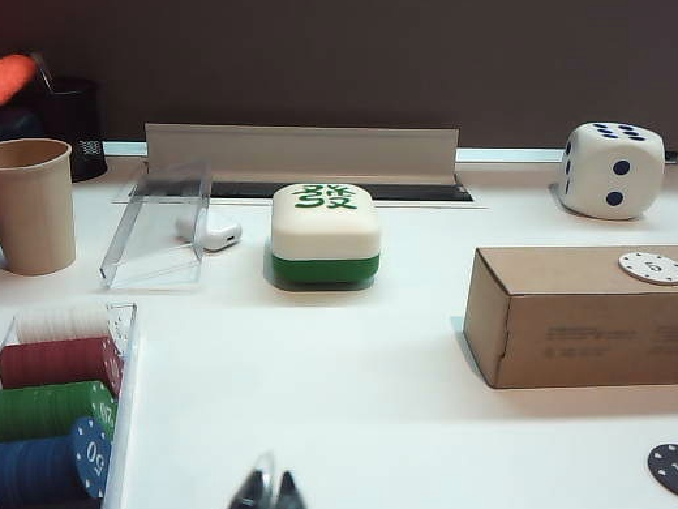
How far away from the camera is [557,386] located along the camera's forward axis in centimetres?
37.3

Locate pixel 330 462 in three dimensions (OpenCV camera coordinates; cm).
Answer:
(-0.4, 10.9, 31.1)

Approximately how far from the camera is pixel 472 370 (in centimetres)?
38.6

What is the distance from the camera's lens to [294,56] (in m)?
0.696

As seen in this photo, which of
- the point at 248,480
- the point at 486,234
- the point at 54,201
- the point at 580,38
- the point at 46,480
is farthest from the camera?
the point at 580,38

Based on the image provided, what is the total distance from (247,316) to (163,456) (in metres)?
0.139

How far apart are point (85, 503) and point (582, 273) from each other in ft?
0.976

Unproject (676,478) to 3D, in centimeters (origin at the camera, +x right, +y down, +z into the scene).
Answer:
(17.4, 11.6, 31.0)

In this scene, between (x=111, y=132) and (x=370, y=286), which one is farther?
(x=111, y=132)

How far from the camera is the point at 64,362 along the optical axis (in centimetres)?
31.7

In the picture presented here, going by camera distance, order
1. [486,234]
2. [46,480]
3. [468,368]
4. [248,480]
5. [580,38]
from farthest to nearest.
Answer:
[580,38] → [486,234] → [468,368] → [248,480] → [46,480]

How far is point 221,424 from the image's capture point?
0.333m

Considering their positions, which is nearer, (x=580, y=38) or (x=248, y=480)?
(x=248, y=480)

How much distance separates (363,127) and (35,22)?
1.286 feet

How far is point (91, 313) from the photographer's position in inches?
14.09

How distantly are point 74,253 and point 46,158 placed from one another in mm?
82

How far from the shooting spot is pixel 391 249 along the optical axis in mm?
538

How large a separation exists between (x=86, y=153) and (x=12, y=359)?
41.3 centimetres

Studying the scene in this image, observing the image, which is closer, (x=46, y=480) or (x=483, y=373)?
(x=46, y=480)

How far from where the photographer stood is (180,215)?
0.580 m

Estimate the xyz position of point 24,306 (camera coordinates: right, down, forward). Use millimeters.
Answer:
(-234, 38, 436)

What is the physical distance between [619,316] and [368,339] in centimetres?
15.8

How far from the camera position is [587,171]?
60.5 centimetres
